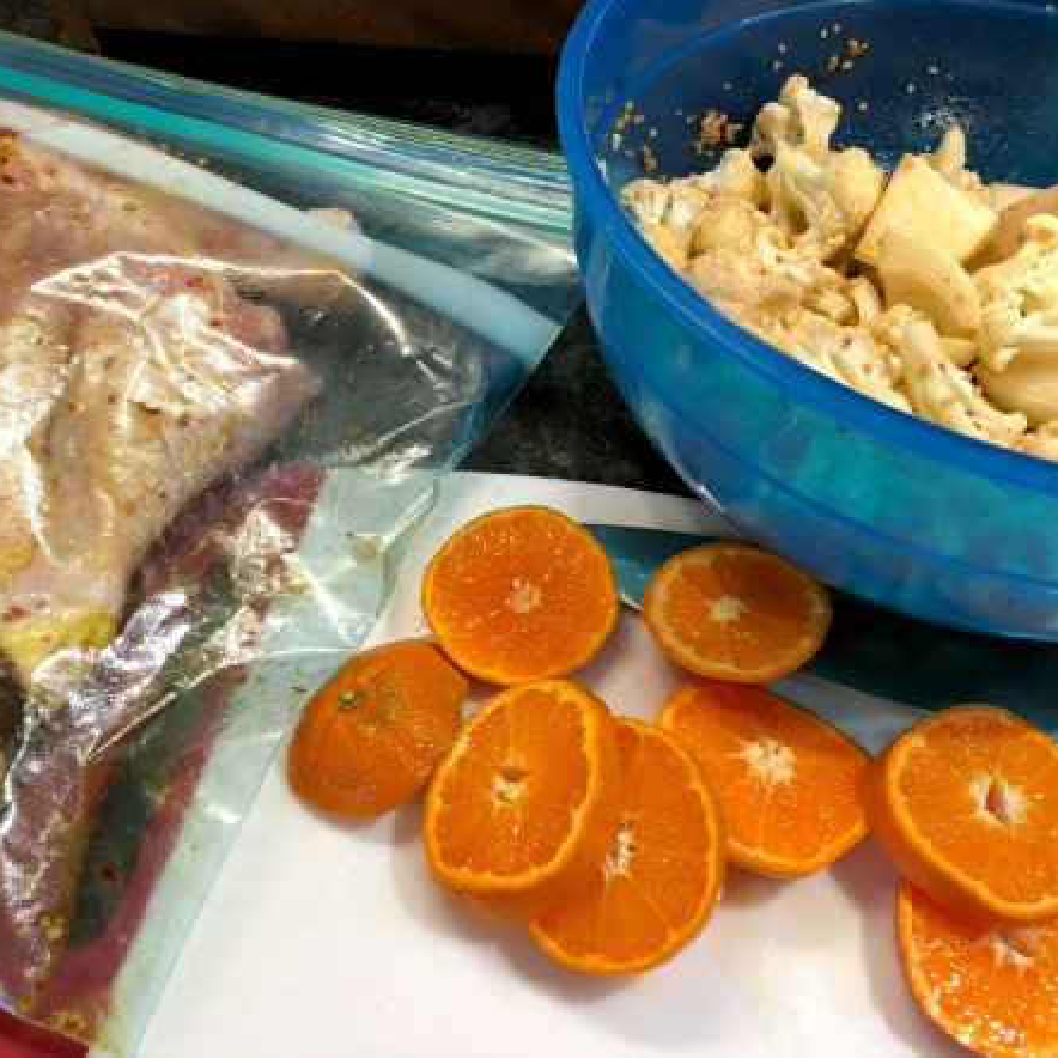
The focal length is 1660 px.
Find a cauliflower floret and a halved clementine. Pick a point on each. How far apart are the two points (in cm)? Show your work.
Cauliflower floret: at (812, 171), depth: about 44.5 cm
Halved clementine: at (989, 815), depth: about 37.3 cm
Difference in the image plane: about 16.3 cm
Depth difference = 44.5 - 37.3 = 7.2 cm
Total distance = sqrt(difference in the image plane^2 + depth difference^2) = sqrt(16.3^2 + 7.2^2) = 17.8 cm
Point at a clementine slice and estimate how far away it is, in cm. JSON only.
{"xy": [645, 865], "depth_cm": 37.1}
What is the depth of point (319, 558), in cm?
44.1
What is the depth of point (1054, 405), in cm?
40.1
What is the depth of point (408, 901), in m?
0.39
